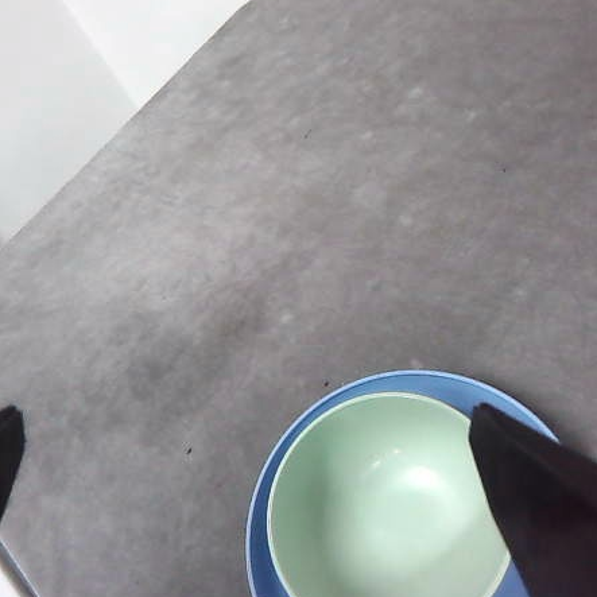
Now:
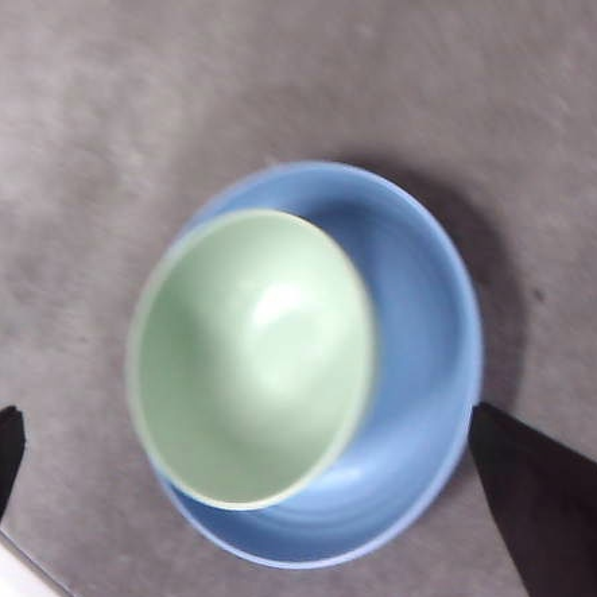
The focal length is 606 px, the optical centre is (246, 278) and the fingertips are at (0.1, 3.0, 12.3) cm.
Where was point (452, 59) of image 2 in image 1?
[592, 338]
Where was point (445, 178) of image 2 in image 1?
[571, 427]
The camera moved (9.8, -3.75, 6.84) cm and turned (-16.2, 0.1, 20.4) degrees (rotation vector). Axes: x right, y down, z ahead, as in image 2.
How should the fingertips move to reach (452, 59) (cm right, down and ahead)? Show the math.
Same point in image 1: (592, 338)
Lens distortion: small
With the camera's turn undone = (592, 338) rotated by (16.2, -0.1, -20.4) degrees = (573, 38)
Parallax in x = 573 - 452 = 121 px
Pixels from centre = 573 - 246 = 327 px
Depth = (focal length * move right - pixels from centre * move ahead) / parallax = (606 * 9.8 - 327 * 6.84) / 121 = (5938.8 - 2236.68) / 121 = 3702.12 / 121 = 30.6 cm
Right of the camera = (x - centre x) * depth / focal length = (452 - 246) * 30.6 / 606 = 10.4 cm
Down from the camera = (y - centre y) * depth / focal length = (59 - 278) * 30.6 / 606 = -11.1 cm
From the fingertips = (right, down, depth) - fingertips = (10.4, -11.1, 30.6) - (0.1, 3.0, 12.3) = (10.3, -14.1, 18.3) cm
Would the fingertips close on that exact spot? no
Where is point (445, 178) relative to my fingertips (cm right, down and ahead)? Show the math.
Same point in image 1: (571, 427)
Lens distortion: small
With the camera's turn undone = (571, 427) rotated by (16.2, -0.1, -20.4) degrees = (570, 135)
Parallax in x = 570 - 445 = 125 px
Pixels from centre = 570 - 246 = 324 px
Depth = (focal length * move right - pixels from centre * move ahead) / parallax = (606 * 9.8 - 324 * 6.84) / 125 = (5938.8 - 2216.16) / 125 = 3722.64 / 125 = 29.8 cm
Right of the camera = (x - centre x) * depth / focal length = (445 - 246) * 29.8 / 606 = 9.8 cm
Down from the camera = (y - centre y) * depth / focal length = (178 - 278) * 29.8 / 606 = -4.9 cm
From the fingertips = (right, down, depth) - fingertips = (9.8, -4.9, 29.8) - (0.1, 3.0, 12.3) = (9.7, -7.9, 17.5) cm
Would the fingertips close on that exact spot? no
